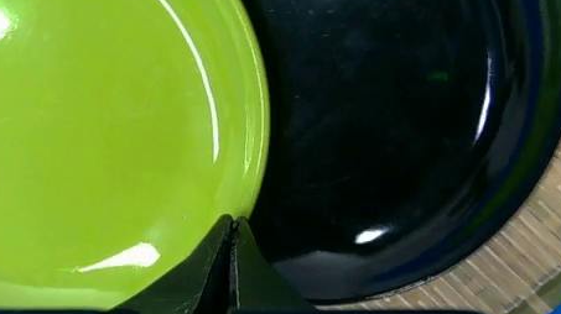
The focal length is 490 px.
For the black plate at pixel (403, 80) to come late in a sideways sweep across the picture, which side should the sweep start on, left or right?
(A) left (B) right
Answer: (A)
Suppose you trimmed away the right half of the picture. Would most of the black plate at pixel (403, 80) remain?
(A) no (B) yes
Answer: (A)
